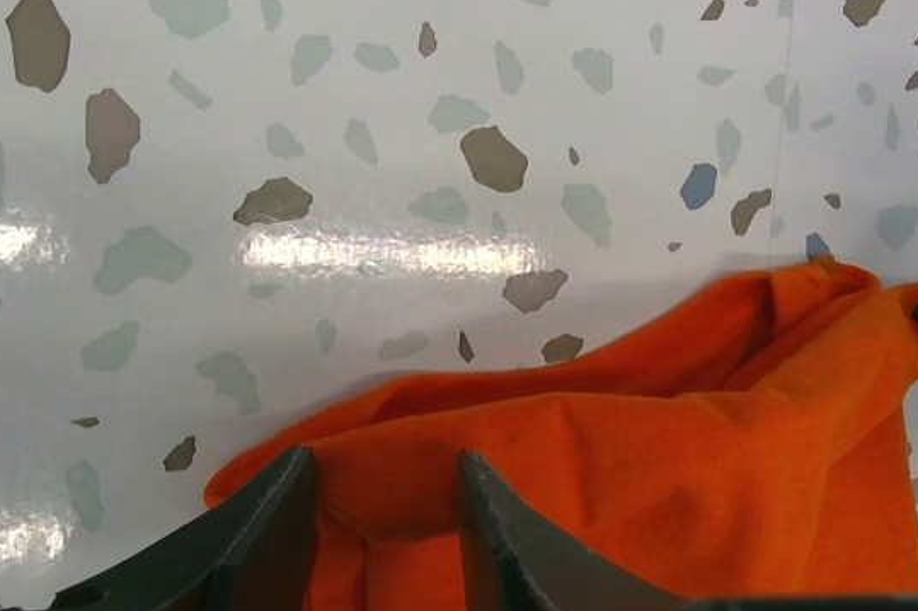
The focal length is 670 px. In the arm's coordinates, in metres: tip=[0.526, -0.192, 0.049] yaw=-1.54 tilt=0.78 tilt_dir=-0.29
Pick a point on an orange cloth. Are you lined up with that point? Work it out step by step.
Orange cloth: pixel (722, 450)
Spot straight below the gripper: (383, 460)
Offset right in the image ≈ 0.074 m
Offset up in the image ≈ 0.003 m
Image right, in the arm's axes = (cos(yaw), sin(yaw)) = (cos(-1.54), sin(-1.54)) = (0.031, -1.000)
Image up, in the arm's axes = (-sin(yaw), cos(yaw)) = (1.000, 0.031)
Move = offset right * image right + offset up * image up = 0.074 * (0.031, -1.000) + 0.003 * (1.000, 0.031) = (0.005, -0.074) m
Target = tip + move = (0.526, -0.192) + (0.005, -0.074) = (0.531, -0.266) m
Distance to move = sqrt(0.005^2 + (-0.074)^2) = 0.074 m
Lined up (within 0.02 m)? 0.074 >= 0.02, so no
